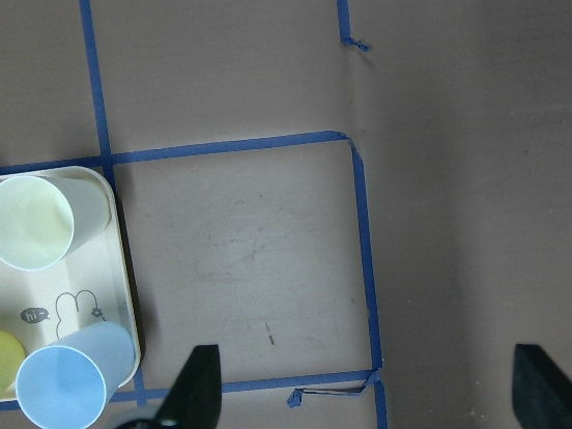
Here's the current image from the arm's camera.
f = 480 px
(1) Pulling the pale green cup at column 35, row 223 to centre it in the picture: is the trailing edge its right or left side?
Solution: left
(2) Would cropping away the right half of the photo leave the pale green cup at column 35, row 223 in it?
Solution: yes
